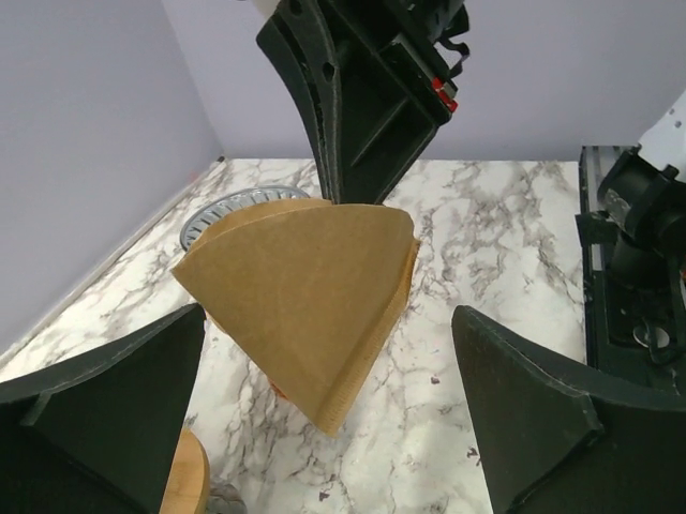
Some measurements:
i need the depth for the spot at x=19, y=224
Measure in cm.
60.2 centimetres
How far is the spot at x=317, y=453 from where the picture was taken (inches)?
15.6 inches
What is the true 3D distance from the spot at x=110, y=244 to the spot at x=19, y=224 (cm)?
15.4 centimetres
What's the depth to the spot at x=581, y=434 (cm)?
6.9 centimetres
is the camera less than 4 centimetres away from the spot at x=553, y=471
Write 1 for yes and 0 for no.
0
